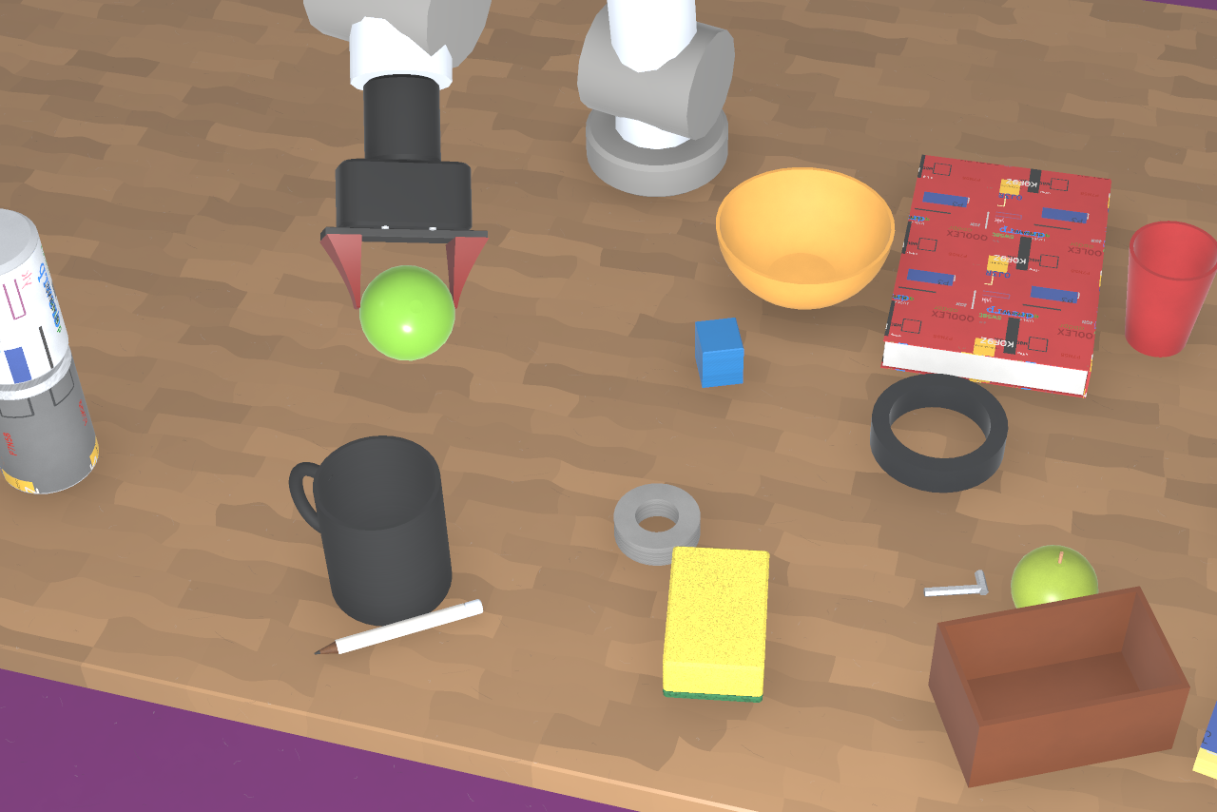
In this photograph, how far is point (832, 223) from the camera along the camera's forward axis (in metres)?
1.723

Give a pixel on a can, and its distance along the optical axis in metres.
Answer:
(47, 432), 1.511 metres

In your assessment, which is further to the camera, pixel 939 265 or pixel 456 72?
pixel 456 72

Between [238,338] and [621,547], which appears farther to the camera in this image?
[238,338]

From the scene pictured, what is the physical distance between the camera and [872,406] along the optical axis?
160.4 centimetres

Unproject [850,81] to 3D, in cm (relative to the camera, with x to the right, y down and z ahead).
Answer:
(22.1, -29.7, 189.2)

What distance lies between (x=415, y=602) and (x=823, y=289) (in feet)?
1.364

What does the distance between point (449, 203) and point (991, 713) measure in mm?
515

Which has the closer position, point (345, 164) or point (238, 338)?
point (345, 164)

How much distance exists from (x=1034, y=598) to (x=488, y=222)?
601 mm

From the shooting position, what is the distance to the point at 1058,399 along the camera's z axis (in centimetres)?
160.4

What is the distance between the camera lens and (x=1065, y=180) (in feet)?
5.713

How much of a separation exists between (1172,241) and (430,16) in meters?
0.610

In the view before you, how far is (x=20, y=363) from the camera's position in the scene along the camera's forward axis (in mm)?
1467

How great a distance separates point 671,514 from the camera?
1523 mm

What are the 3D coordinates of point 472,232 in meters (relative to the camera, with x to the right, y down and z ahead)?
(-0.098, -0.124, 1.478)

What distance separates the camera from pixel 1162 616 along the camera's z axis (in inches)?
57.28

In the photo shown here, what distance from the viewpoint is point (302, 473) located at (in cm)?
145.4
